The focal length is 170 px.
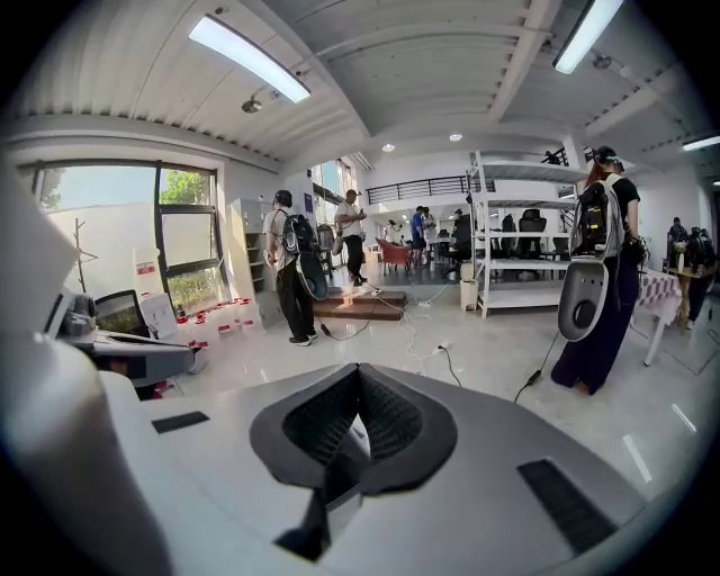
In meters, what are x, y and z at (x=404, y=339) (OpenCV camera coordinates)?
(0.449, 0.558, 1.673)

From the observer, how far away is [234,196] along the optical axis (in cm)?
209.8

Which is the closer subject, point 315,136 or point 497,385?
point 497,385

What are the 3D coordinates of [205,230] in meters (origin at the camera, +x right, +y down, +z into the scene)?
(-2.385, -0.843, 2.008)

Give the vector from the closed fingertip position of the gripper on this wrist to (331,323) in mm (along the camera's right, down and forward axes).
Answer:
(-389, 468, 2137)

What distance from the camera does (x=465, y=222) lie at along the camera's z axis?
9.045 feet

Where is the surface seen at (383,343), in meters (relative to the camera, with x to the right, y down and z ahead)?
(0.225, 0.591, 1.647)

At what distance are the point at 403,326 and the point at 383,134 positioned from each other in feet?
9.213

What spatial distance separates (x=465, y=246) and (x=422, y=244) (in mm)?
1359

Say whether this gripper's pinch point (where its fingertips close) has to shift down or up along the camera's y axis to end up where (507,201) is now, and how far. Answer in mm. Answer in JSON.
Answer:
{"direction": "up", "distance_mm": 1049}

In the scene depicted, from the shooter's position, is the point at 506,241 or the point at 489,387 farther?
the point at 506,241

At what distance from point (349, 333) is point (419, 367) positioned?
3.014ft

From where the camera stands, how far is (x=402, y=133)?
6.607 ft

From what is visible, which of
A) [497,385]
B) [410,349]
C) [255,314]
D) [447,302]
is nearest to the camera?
[497,385]

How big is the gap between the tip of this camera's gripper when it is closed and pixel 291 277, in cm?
170.3

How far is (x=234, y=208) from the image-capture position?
1.890 metres

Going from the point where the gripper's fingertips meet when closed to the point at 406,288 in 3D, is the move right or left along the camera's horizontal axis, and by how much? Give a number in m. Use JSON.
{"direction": "right", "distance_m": 0.743}

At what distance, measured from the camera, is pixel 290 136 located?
2.074 m

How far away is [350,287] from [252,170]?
9.113 feet

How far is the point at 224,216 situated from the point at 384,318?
2.726 meters

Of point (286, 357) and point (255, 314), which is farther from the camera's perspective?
point (255, 314)

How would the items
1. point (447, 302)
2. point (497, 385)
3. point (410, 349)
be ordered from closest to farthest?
1. point (497, 385)
2. point (410, 349)
3. point (447, 302)

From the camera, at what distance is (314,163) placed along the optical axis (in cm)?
264.1

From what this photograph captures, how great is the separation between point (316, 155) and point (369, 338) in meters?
3.064

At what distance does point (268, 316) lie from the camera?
228.5cm

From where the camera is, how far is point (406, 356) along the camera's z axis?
141.2cm

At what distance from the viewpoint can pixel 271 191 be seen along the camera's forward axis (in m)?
2.778
